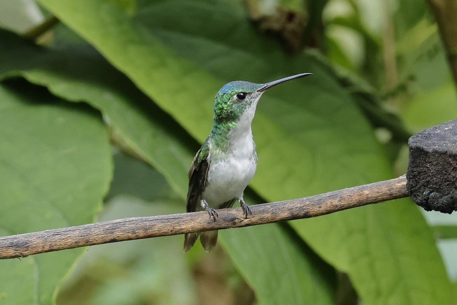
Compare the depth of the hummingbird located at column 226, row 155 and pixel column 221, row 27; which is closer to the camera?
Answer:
The nearer one is the hummingbird located at column 226, row 155.
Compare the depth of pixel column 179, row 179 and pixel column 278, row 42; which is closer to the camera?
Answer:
The nearer one is pixel column 179, row 179.
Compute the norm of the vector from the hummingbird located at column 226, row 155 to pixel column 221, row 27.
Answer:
I'd say 102 mm.
